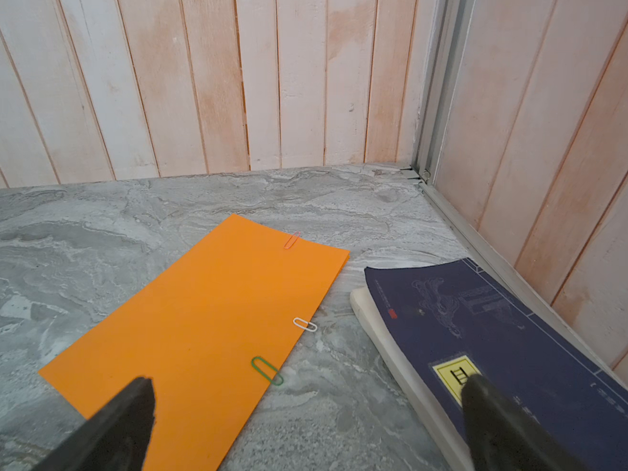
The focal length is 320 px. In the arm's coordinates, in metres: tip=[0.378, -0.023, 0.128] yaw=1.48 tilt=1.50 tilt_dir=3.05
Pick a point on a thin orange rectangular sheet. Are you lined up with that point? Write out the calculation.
Thin orange rectangular sheet: at (197, 327)
Going straight down, the gripper lands: below the image
Gap right in the image ≈ -0.095 m
Gap up in the image ≈ 0.122 m
Image right, in the arm's axes = (cos(yaw), sin(yaw)) = (cos(1.48), sin(1.48)) = (0.091, 0.996)
Image up, in the arm's axes = (-sin(yaw), cos(yaw)) = (-0.996, 0.091)
Move = gap right * image right + gap up * image up = -0.095 * (0.091, 0.996) + 0.122 * (-0.996, 0.091) = (-0.130, -0.084) m
New position = tip + move = (0.378, -0.023) + (-0.130, -0.084) = (0.248, -0.107) m
Length of the move = sqrt((-0.130)^2 + (-0.084)^2) = 0.155 m
Lined up (within 0.02 m)? 0.155 >= 0.02, so no
